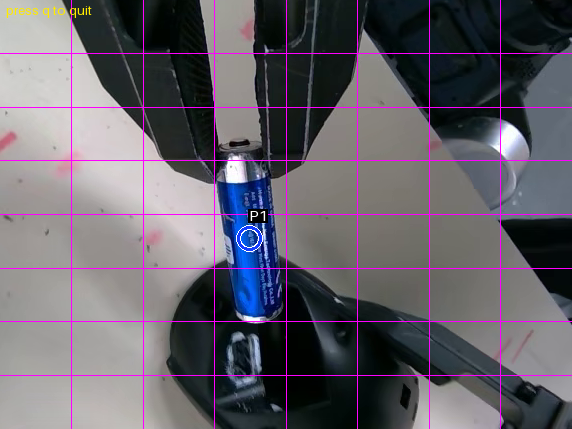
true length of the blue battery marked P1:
1.9 inches
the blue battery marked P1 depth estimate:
3.8 inches
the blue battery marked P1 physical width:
0.5 inches
